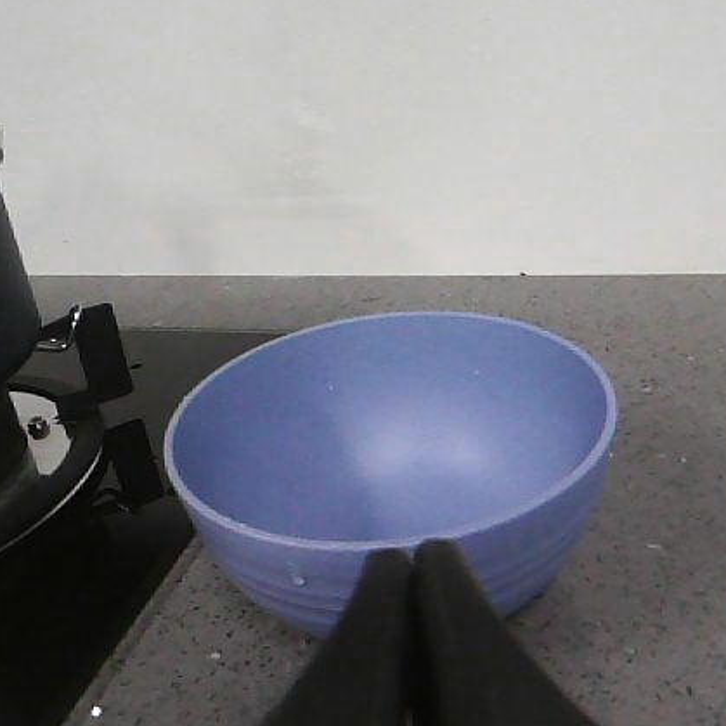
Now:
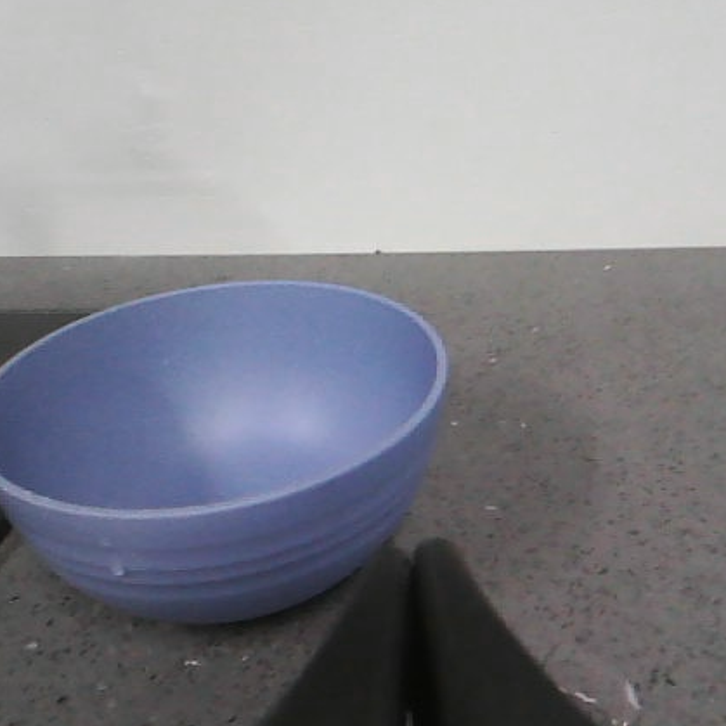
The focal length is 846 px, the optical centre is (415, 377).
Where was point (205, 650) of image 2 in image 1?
hidden
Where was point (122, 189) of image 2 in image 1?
[278, 213]
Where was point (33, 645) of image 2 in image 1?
[216, 655]
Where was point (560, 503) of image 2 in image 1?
out of view
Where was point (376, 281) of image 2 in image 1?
[523, 305]
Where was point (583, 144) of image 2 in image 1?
out of view
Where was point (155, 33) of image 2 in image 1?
[316, 65]
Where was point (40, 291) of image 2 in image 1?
[204, 311]
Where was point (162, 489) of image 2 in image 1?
[328, 511]
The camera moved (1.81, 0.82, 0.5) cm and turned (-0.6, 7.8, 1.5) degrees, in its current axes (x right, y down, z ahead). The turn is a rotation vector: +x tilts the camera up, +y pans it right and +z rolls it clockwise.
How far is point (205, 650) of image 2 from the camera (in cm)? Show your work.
Match in image 1: hidden, so can't triangulate
Depth by eye ≈ 26.5 cm
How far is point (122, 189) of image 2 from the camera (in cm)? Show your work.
Match in image 1: (278, 213)
Lens distortion: small
Without the rotation = (278, 213) rotated by (0.6, -7.8, -1.5) degrees = (151, 204)
Disparity in x = 151 − 122 = 29 px
Pixels from centre = 151 − 415 = -264 px
Depth = (focal length × move right − pixels from centre × move ahead) / disparity = (846 × 1.81 − (-264) × 0.5) / 29 = (1531.26 − (-132)) / 29 = 1663.26 / 29 = 57.4 cm
